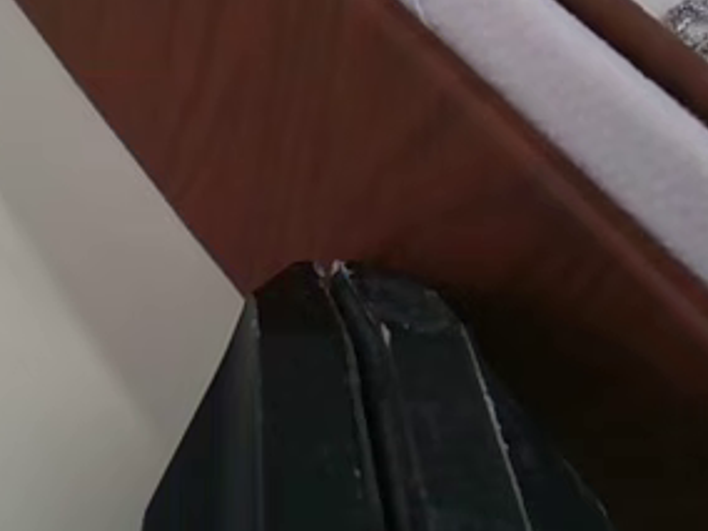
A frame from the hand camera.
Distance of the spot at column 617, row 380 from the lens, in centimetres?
8.6 centimeters.
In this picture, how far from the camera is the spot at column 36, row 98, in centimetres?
14.1 centimeters.
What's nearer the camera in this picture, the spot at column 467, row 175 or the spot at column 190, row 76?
The spot at column 467, row 175.
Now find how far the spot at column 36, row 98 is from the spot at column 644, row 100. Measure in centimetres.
9.4 centimeters.
